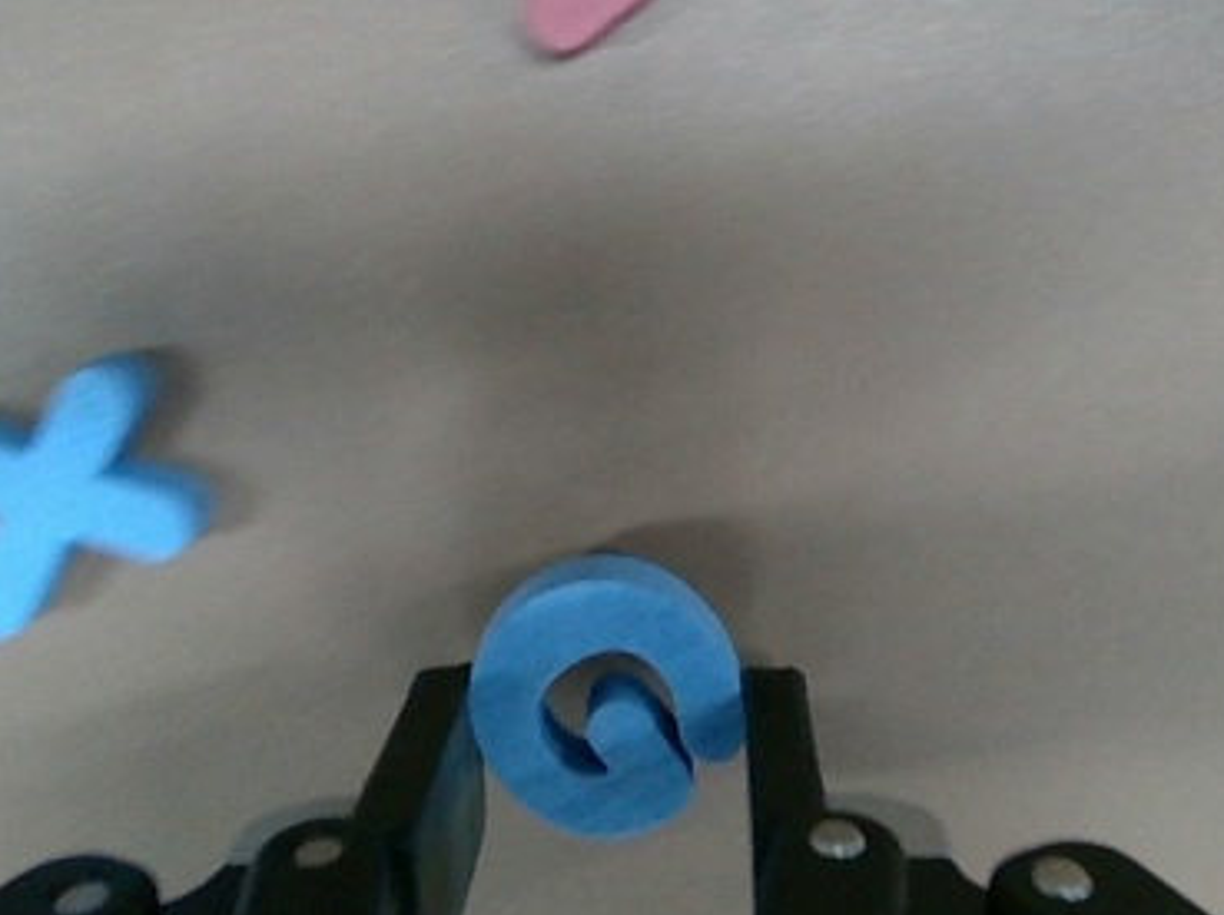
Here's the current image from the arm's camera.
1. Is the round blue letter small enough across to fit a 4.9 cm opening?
yes
